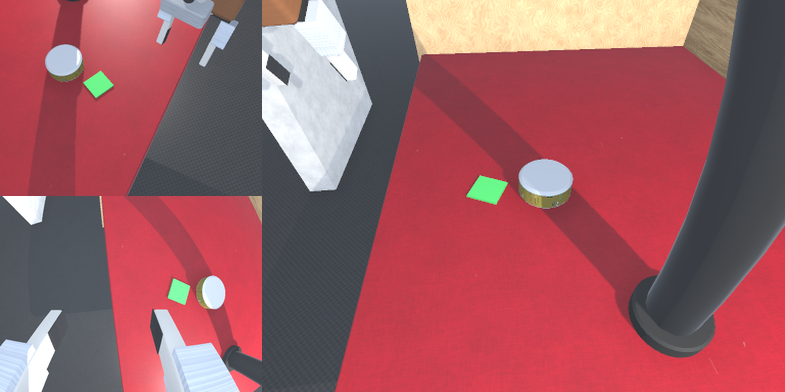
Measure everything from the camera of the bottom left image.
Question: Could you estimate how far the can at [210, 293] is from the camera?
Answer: approx. 0.30 meters

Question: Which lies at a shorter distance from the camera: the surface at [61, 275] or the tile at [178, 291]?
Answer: the tile at [178, 291]

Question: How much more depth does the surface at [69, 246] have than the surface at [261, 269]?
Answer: approx. 0.54 meters

